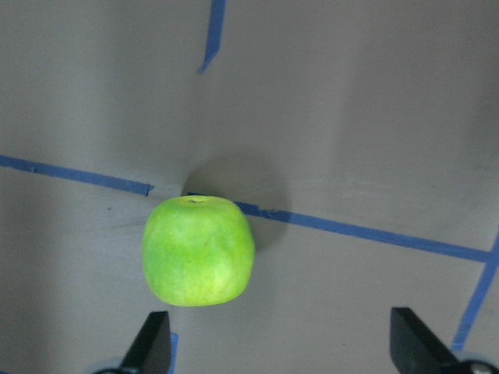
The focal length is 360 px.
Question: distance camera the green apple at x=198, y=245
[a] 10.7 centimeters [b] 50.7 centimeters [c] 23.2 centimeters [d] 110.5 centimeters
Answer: [c]

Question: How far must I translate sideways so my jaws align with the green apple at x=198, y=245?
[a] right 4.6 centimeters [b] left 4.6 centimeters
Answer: [b]

